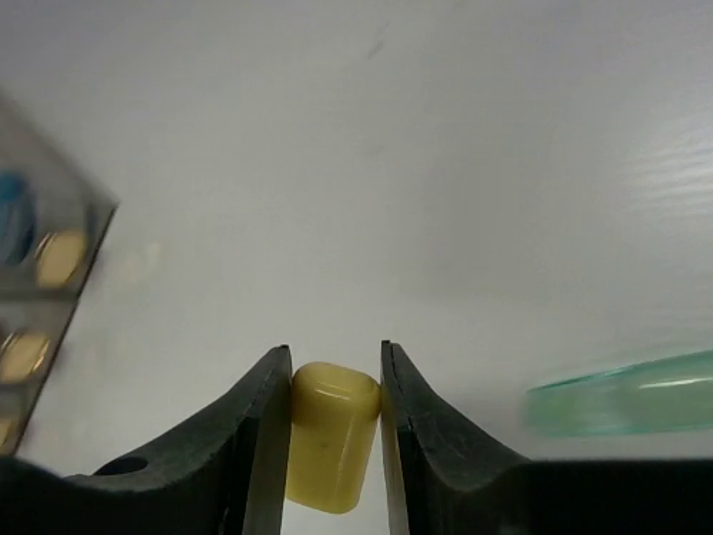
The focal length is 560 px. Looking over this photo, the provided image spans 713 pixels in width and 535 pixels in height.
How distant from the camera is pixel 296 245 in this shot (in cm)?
30.5

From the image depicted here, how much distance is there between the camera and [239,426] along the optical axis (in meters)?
0.090

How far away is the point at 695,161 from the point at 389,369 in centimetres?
16.2

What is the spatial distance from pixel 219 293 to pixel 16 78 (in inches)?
11.37

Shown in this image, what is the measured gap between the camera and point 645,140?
0.721ft

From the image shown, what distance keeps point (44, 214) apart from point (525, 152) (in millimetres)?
294

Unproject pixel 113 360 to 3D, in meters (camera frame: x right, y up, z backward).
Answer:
(-0.167, -0.064, -0.382)

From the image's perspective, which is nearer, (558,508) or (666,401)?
(558,508)

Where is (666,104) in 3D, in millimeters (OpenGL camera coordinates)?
(119, 63, -216)

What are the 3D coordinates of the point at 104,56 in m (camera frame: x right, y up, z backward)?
(-0.178, 0.150, -0.400)

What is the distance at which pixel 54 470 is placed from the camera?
16.25 inches

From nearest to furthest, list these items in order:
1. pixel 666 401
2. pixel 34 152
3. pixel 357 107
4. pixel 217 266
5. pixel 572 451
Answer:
pixel 666 401, pixel 572 451, pixel 357 107, pixel 217 266, pixel 34 152

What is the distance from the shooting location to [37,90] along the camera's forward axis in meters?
0.442

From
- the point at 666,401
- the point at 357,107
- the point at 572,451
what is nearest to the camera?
the point at 666,401

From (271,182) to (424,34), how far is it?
112 mm

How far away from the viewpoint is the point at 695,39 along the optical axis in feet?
0.697

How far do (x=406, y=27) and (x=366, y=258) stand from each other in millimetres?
114

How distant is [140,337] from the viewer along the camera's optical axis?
36.8cm

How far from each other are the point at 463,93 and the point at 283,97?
4.14 inches

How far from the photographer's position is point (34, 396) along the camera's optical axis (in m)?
0.431

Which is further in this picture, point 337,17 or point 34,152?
point 34,152

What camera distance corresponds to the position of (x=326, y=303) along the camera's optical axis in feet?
0.964
